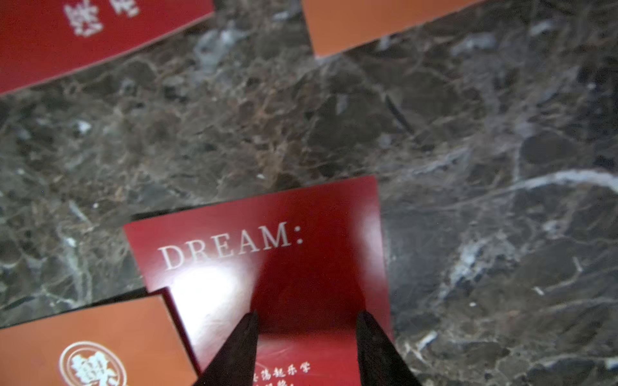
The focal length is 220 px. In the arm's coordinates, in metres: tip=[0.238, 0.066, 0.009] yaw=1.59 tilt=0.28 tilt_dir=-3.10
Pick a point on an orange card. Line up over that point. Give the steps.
Orange card: pixel (114, 344)
Going straight down, the gripper lands at: (306, 321)
Gap right in the image: about -0.086 m
Gap up in the image: about -0.011 m
Image right, in the arm's axes = (cos(yaw), sin(yaw)) = (cos(1.59), sin(1.59)) = (-0.019, 1.000)
Image up, in the arm's axes = (-sin(yaw), cos(yaw)) = (-1.000, -0.019)
Move = gap right * image right + gap up * image up = -0.086 * (-0.019, 1.000) + (-0.011) * (-1.000, -0.019) = (0.013, -0.086) m
Goal = tip + move = (0.238, 0.066) + (0.013, -0.086) = (0.251, -0.020) m
Distance to move = sqrt(0.013^2 + (-0.086)^2) = 0.087 m
Lined up before moving (within 0.02 m)? 0.087 >= 0.02, so no
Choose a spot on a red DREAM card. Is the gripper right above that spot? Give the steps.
Red DREAM card: pixel (282, 255)
Going straight down, the gripper lands at: (306, 321)
Gap right in the image: about -0.010 m
Gap up in the image: about 0.029 m
Image right, in the arm's axes = (cos(yaw), sin(yaw)) = (cos(1.59), sin(1.59)) = (-0.019, 1.000)
Image up, in the arm's axes = (-sin(yaw), cos(yaw)) = (-1.000, -0.019)
Move = gap right * image right + gap up * image up = -0.010 * (-0.019, 1.000) + 0.029 * (-1.000, -0.019) = (-0.029, -0.011) m
Goal = tip + move = (0.238, 0.066) + (-0.029, -0.011) = (0.209, 0.055) m
Distance to move = sqrt((-0.029)^2 + (-0.011)^2) = 0.031 m
Lined up (within 0.02 m)? 0.031 >= 0.02, so no
